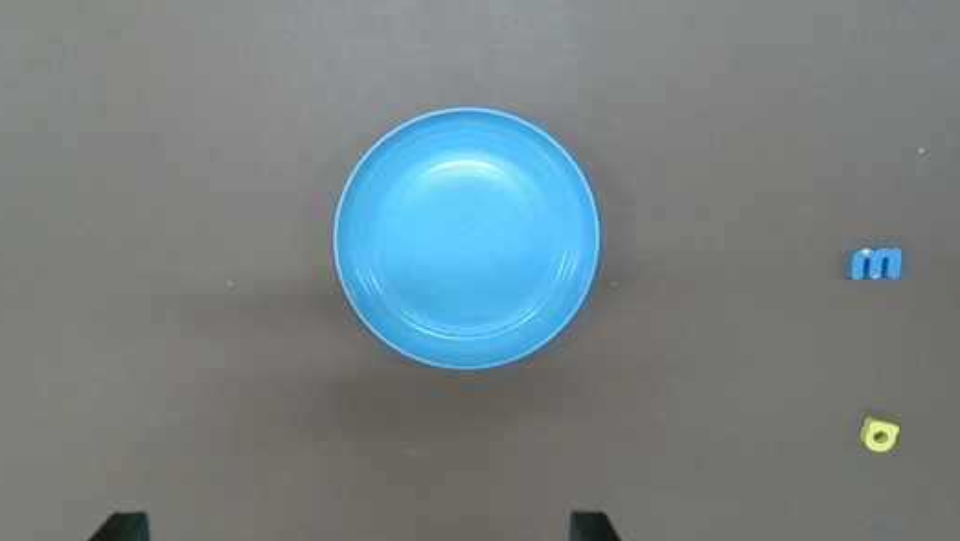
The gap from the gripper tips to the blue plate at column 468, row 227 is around 15.6 inches.
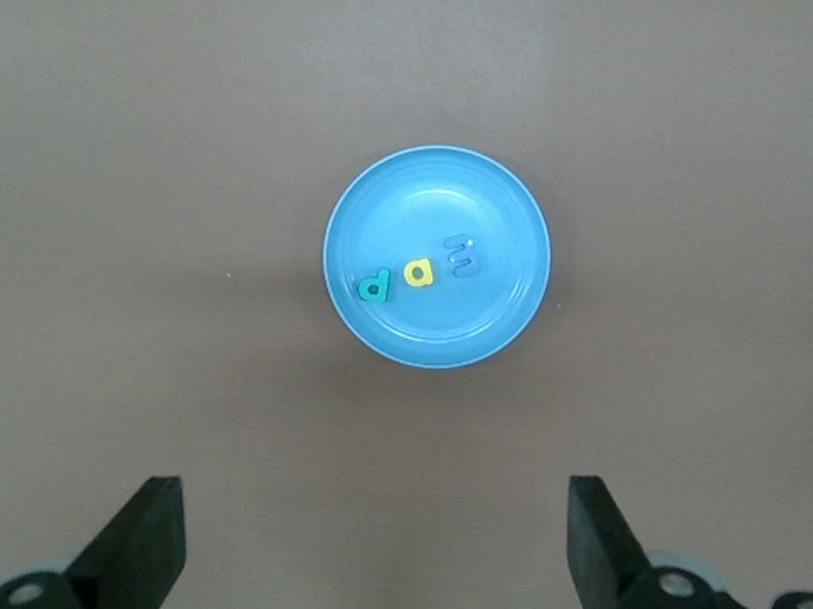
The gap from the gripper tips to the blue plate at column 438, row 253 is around 16.8 inches.
